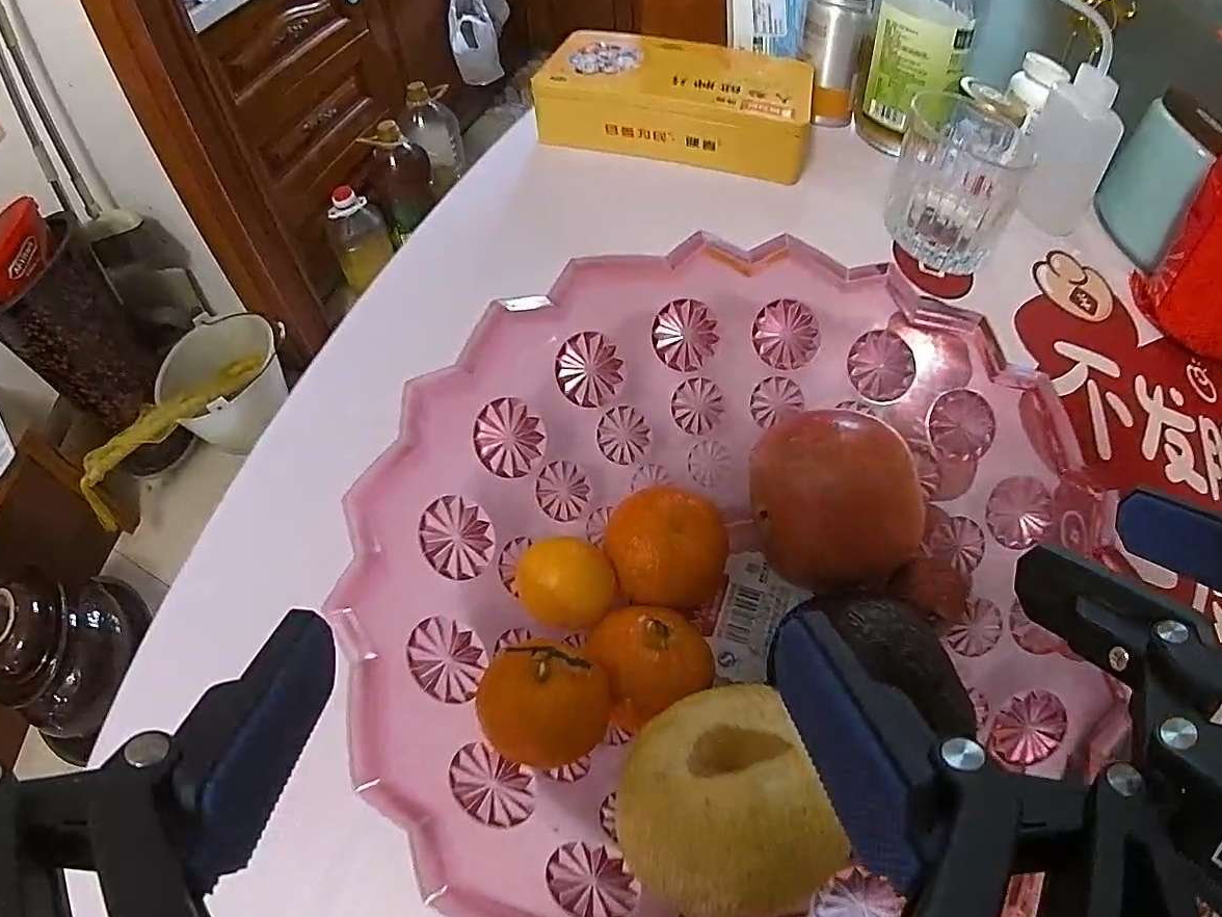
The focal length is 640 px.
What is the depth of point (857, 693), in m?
0.083
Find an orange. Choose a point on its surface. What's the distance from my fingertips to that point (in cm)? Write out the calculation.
Where the fingertips would meet: at (546, 617), depth ≈ 13.1 cm
Orange: at (664, 541), depth ≈ 21.3 cm
Ahead = object depth - fingertip depth = 21.3 - 13.1 = 8.2 cm
Right of the fingertips ≈ 4.0 cm
Down from the fingertips ≈ -0.4 cm
Straight-line distance = √(ahead² + right² + down²) = √(8.2² + 4.0² + (-0.4)²) = 9.1 cm
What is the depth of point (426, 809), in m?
0.153
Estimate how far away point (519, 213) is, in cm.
36.8
